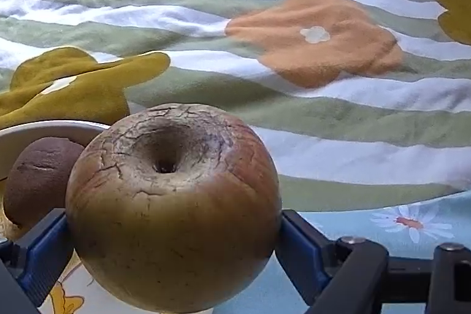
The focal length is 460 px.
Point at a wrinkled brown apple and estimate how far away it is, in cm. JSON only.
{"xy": [173, 197], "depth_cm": 11.1}
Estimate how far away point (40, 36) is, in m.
0.77
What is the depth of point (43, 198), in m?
0.25
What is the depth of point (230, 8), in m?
0.79
